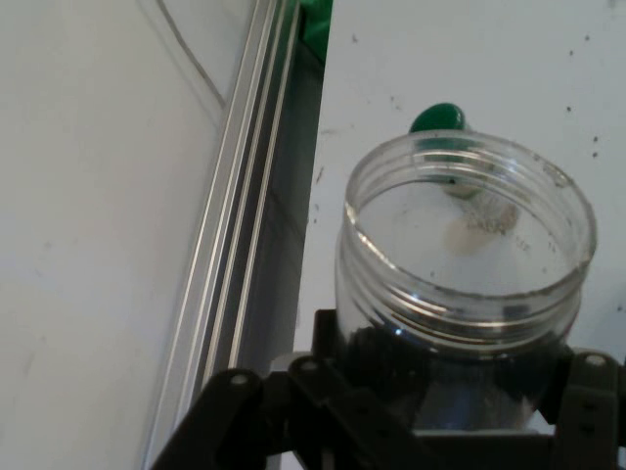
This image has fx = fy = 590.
lens-to-spot at pixel 462,63 distance (mm):
533
the spot at pixel 353,149 camera depth (mm):
570
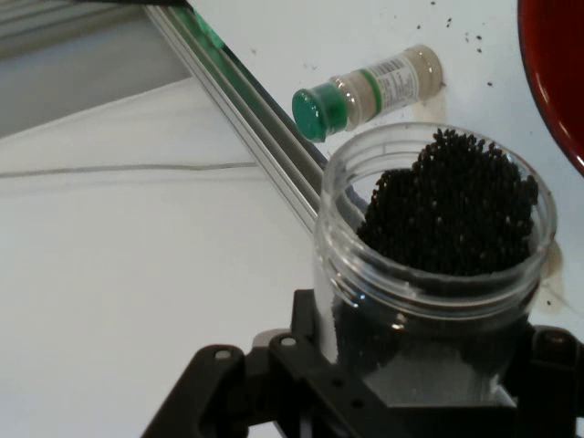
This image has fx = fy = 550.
lens-to-spot at pixel 34,78 distance (mm):
1036
the spot at pixel 296,163 camera depth (mm):
792
